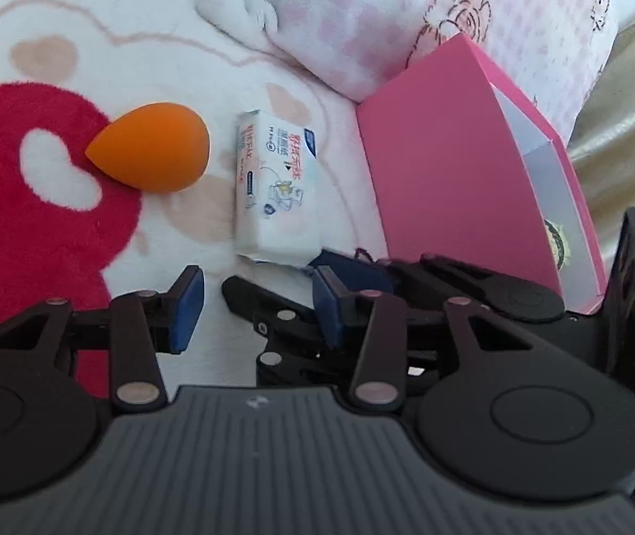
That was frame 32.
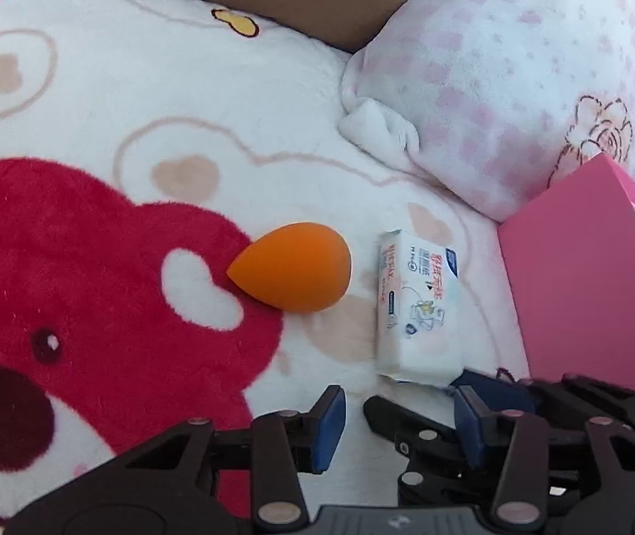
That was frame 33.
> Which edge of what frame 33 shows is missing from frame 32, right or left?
Left.
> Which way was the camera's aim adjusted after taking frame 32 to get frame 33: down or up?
Up.
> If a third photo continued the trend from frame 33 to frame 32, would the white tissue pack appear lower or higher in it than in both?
Higher.
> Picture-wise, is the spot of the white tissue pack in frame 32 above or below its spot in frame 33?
Above.
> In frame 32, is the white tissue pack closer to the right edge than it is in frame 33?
No.
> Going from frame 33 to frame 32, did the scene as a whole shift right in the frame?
No.
